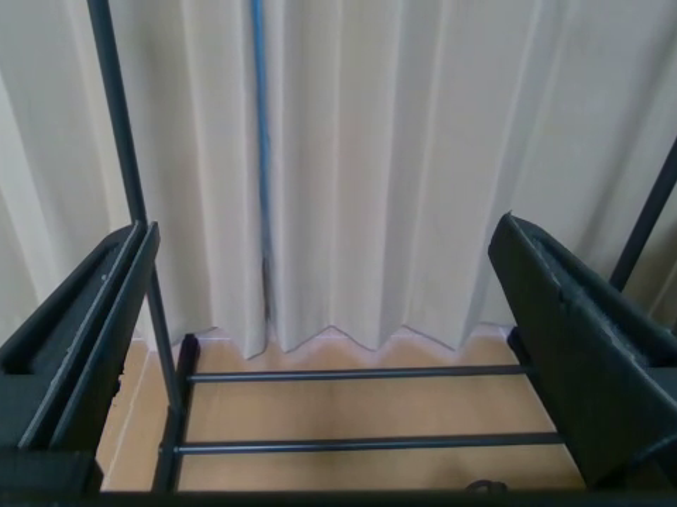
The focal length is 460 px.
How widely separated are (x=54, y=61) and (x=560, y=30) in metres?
0.811

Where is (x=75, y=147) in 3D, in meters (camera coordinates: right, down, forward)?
(-0.470, -0.191, 0.774)

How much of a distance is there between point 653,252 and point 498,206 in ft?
1.125

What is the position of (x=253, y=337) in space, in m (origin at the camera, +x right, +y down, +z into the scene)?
(-0.188, 0.182, 0.991)

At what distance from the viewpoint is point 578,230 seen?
3.156 feet

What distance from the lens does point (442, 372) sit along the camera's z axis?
40.44 inches

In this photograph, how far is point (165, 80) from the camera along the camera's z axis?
73.9 cm

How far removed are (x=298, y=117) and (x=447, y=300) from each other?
50.7cm

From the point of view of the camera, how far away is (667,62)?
782mm

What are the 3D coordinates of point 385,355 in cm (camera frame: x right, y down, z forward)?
(10.4, 23.0, 106.0)

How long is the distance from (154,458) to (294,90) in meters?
0.697

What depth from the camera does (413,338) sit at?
1.094 m

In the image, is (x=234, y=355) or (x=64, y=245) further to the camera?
(x=234, y=355)

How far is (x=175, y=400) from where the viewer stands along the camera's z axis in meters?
0.840

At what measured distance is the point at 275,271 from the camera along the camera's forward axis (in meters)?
0.924

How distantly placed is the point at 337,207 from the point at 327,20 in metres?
0.333

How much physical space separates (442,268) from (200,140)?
0.545 metres

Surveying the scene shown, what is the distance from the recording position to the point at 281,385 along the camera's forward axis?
0.977 metres

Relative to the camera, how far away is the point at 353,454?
861 millimetres

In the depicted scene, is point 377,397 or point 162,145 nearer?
point 162,145
